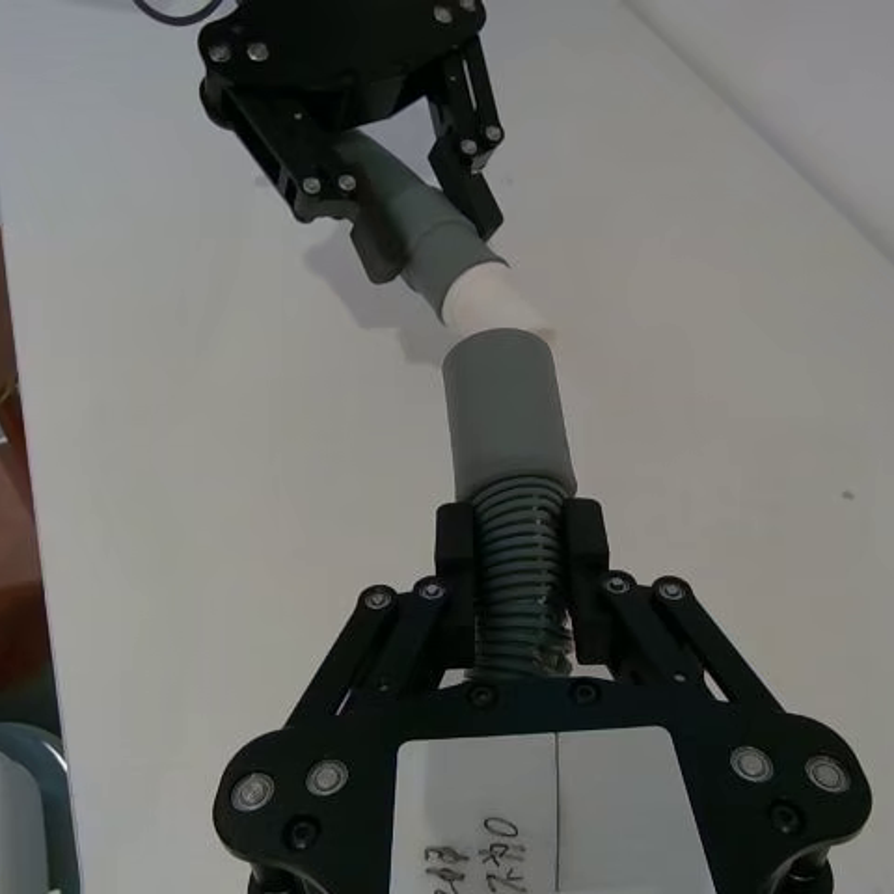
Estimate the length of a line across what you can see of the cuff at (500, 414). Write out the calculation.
True size ≈ 2.7 cm
Opposite edges: (449, 421), (560, 408)
Apparent size = sqrt((560 - 449)^2 + (421 - 408)^2) = 112 px
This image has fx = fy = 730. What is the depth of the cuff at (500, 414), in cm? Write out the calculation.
Distance from the camera = focal length * true size / apparent size = 730 * 2.7 / 112 = 17.6 cm
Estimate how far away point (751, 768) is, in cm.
10.4
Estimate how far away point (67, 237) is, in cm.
35.2
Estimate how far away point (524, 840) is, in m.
0.093
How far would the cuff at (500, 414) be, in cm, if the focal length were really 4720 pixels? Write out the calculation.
Distance from the camera = focal length * true size / apparent size = 4720 * 2.7 / 112 = 113.8 cm
